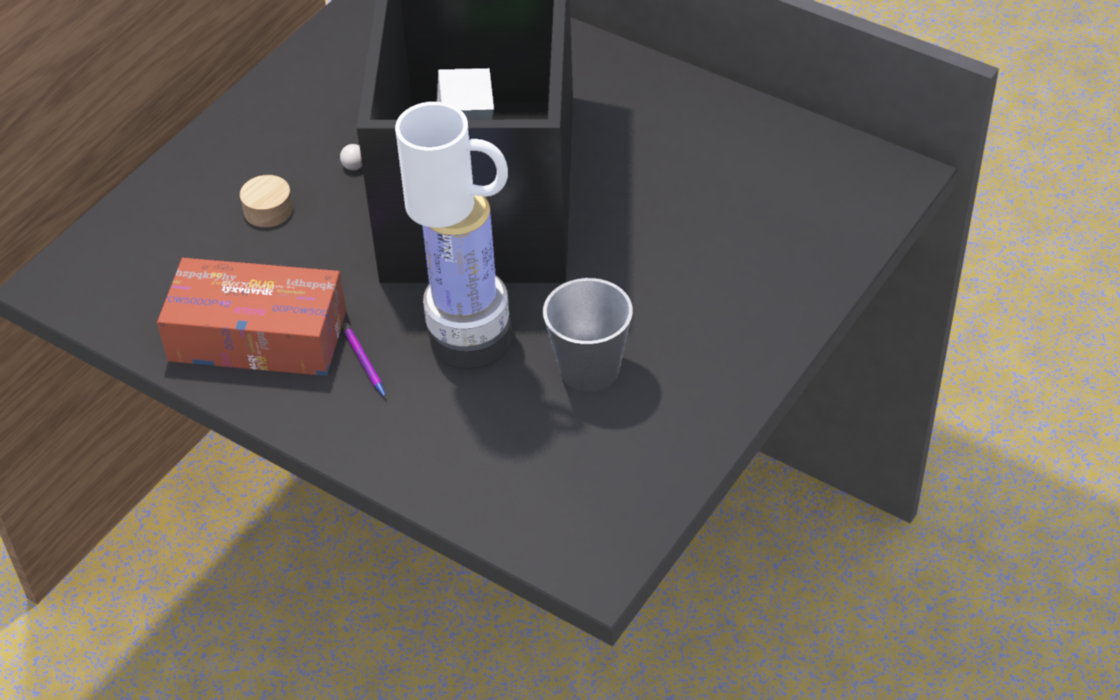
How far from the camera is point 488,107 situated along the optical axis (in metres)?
2.00

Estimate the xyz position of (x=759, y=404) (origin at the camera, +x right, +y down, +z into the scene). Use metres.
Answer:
(0.200, 0.055, 1.893)

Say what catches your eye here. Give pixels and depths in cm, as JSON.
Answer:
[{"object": "cylinder", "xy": [266, 200], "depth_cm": 207.2}, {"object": "cup", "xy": [588, 321], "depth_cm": 192.7}]

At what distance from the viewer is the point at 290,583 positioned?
259.9cm

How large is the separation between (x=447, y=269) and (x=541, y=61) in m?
0.42

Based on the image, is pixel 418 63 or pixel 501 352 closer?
pixel 501 352

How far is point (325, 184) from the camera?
2.13 m

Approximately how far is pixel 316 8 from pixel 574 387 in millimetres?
906

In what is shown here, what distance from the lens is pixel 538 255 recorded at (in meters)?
1.98

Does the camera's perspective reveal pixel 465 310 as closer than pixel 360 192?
Yes

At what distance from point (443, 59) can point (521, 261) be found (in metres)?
0.31

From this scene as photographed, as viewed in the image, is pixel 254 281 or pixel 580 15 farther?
pixel 580 15

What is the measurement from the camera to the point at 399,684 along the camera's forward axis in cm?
248.6

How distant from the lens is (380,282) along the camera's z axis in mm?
2020

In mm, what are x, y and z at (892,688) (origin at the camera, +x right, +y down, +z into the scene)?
(433, 440, 2460)

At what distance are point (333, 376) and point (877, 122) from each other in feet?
2.31

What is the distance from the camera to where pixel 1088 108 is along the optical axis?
3.20 m

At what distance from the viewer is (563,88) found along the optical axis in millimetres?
1923
